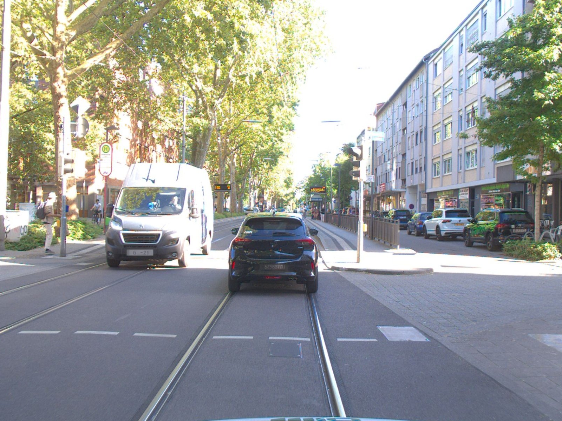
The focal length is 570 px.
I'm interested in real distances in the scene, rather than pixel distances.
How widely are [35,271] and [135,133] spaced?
61.1 meters

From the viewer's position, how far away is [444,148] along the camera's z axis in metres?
47.1

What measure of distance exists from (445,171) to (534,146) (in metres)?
27.9

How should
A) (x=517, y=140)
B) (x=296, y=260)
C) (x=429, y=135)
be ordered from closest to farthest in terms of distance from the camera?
(x=296, y=260), (x=517, y=140), (x=429, y=135)

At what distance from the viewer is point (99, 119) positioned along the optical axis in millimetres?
48867

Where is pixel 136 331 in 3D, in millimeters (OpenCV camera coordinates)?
(-1805, 1435, 7099)

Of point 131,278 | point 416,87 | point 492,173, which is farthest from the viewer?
point 416,87

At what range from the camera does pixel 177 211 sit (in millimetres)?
14752

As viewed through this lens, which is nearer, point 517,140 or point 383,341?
point 383,341

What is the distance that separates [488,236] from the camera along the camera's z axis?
76.2ft

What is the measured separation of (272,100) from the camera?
57.6 meters

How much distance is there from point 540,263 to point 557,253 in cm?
233

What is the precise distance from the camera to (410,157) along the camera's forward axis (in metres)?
61.3

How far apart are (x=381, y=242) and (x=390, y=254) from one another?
3.72 m

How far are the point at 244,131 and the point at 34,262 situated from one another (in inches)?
2426

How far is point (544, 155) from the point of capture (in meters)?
21.4

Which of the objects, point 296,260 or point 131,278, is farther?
point 131,278

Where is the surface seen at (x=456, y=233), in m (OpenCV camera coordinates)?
(9.07, 1.15, 29.29)

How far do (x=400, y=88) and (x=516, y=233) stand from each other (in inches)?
1895

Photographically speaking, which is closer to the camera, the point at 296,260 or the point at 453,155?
the point at 296,260

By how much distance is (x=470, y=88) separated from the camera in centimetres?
4026

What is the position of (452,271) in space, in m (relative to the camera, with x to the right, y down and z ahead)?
(4.33, 1.46, 14.29)

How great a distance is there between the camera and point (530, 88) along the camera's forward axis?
63.6 feet
